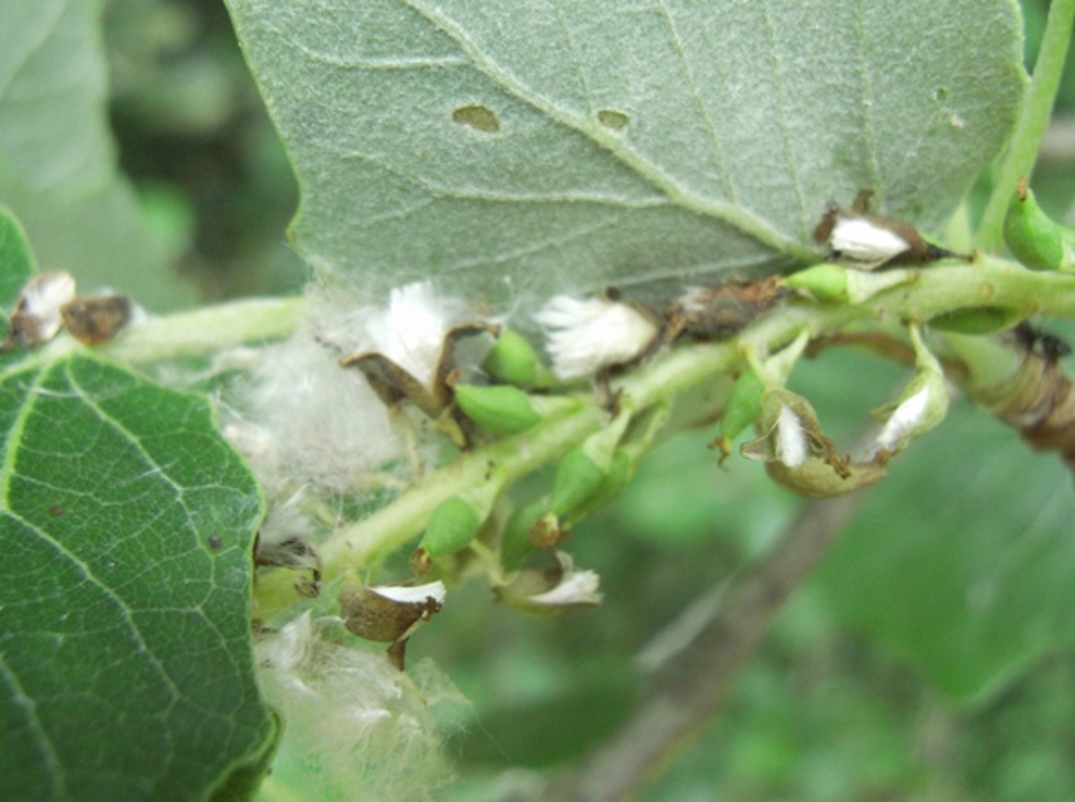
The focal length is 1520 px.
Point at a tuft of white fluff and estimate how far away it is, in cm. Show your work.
Location: (354, 720)
Opposite edges: (257, 663), (450, 775)
Span in the image = √((450 − 257)² + (775 − 663)²) = 223 px
Actual span ≈ 1.3 cm
Distance = focal length × actual span ÷ span in the image = 1520 × 1.3 ÷ 223 = 8.9 cm
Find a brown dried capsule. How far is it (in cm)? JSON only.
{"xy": [874, 237], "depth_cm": 8.8}
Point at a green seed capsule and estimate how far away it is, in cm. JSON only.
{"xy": [1033, 232], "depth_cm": 8.5}
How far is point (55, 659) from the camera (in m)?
0.077
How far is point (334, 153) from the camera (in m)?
0.088
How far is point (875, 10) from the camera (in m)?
0.086
